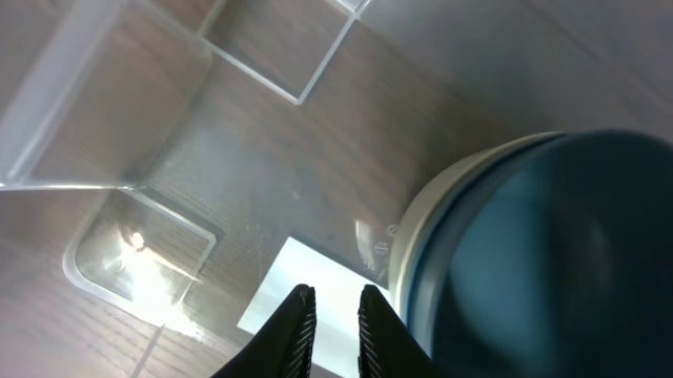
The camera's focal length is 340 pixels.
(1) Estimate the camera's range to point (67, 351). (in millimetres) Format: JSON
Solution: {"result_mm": 224}
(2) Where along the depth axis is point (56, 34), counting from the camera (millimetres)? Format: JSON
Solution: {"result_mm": 202}
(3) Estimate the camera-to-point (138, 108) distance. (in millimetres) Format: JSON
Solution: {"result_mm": 212}
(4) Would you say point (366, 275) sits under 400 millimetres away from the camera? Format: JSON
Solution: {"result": true}
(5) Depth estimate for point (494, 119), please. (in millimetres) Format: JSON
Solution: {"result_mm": 239}
